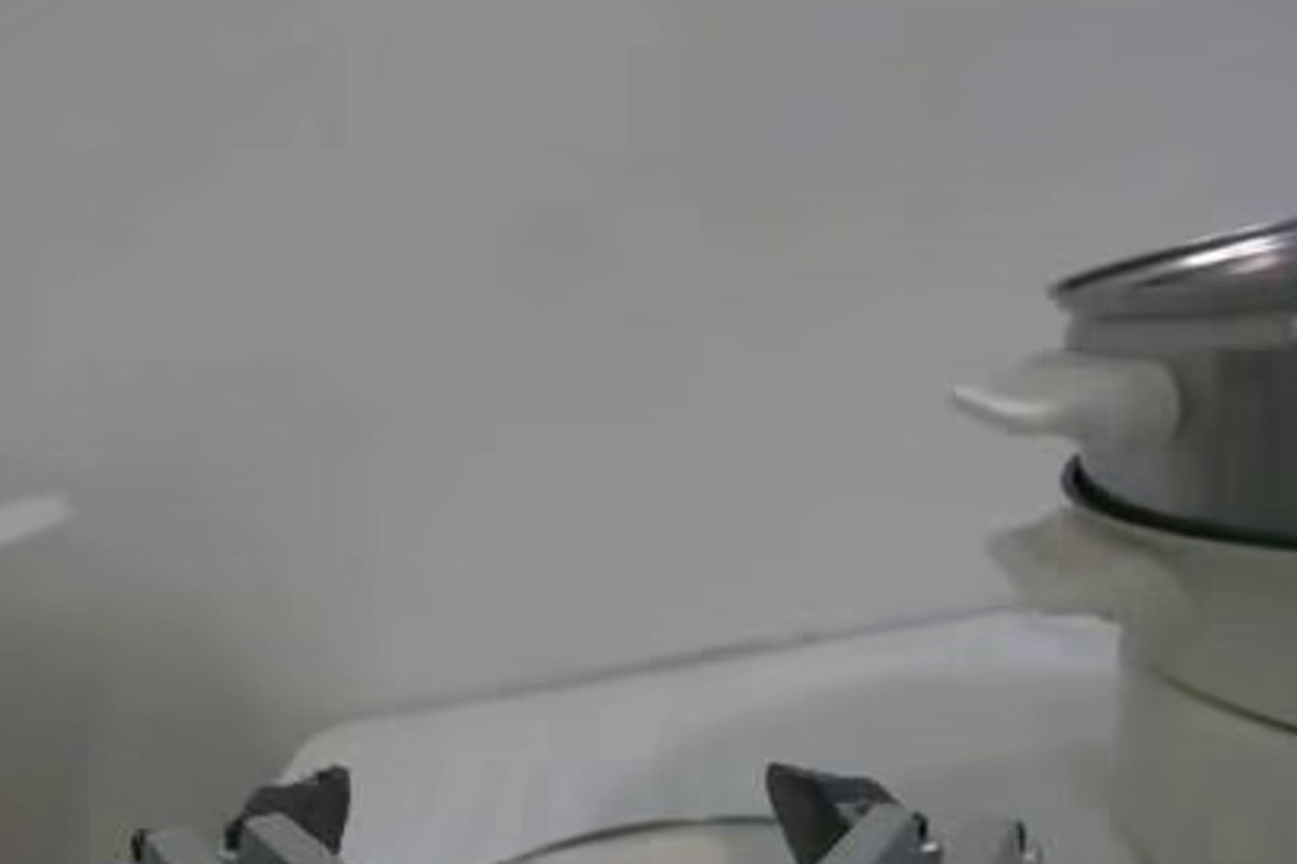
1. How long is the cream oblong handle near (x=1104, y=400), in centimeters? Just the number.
7.2
